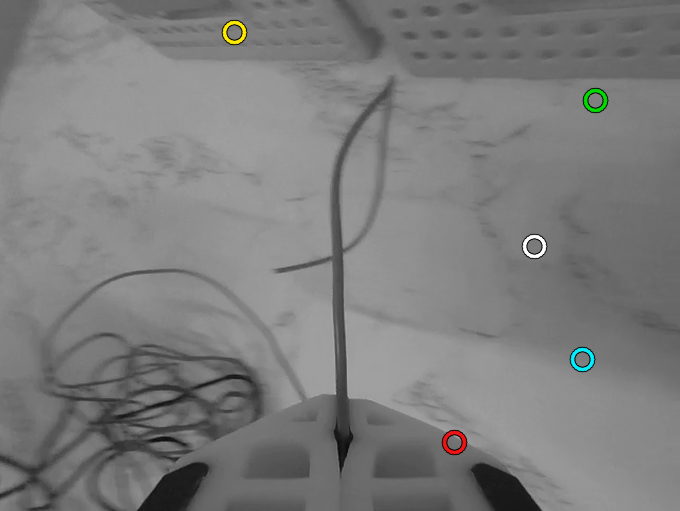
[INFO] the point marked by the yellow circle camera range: 25.6 centimeters
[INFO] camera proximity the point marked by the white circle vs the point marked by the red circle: the point marked by the red circle
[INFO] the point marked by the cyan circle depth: 16.8 centimeters
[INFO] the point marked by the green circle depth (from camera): 18.8 centimeters
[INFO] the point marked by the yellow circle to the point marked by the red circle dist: 26.4 centimeters
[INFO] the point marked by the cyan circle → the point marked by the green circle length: 11.4 centimeters
